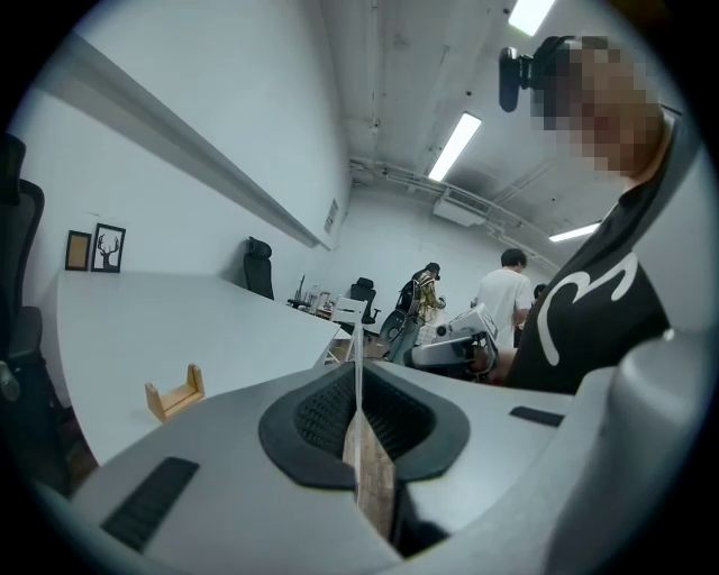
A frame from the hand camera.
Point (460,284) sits 3.18 metres from the camera.
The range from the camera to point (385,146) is 2.21 metres.
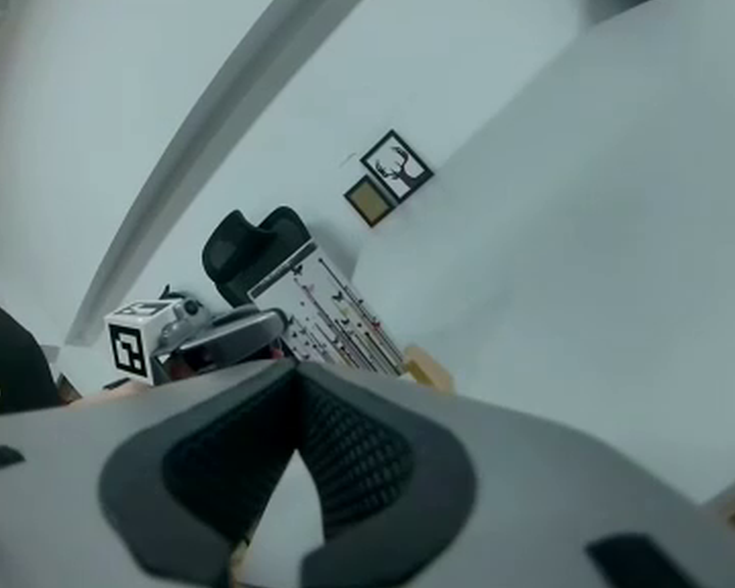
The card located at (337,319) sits 0.27 metres from the camera.
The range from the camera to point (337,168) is 0.98 metres.
